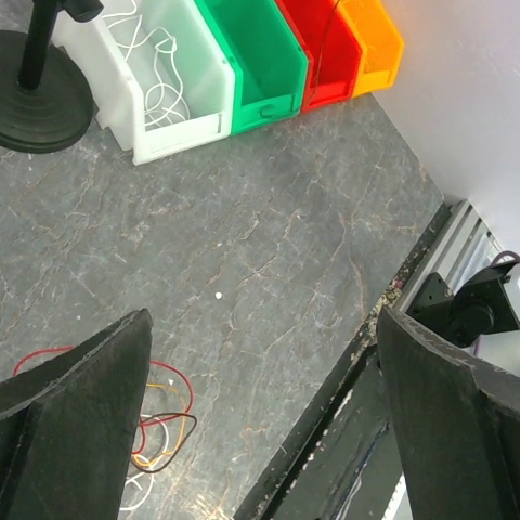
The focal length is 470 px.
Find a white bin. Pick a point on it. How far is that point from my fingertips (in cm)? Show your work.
Where the fingertips would meet: at (263, 322), depth ≈ 14.9 cm
White bin: at (124, 67), depth ≈ 39.0 cm
Ahead = object depth - fingertip depth = 39.0 - 14.9 = 24.1 cm
Right of the fingertips ≈ -12.1 cm
Down from the fingertips ≈ -18.1 cm
Straight-line distance = √(ahead² + right² + down²) = √(24.1² + (-12.1)² + (-18.1)²) = 32.5 cm
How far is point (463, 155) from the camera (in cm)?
78.0
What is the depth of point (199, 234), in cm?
47.9
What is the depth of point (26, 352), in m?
0.35
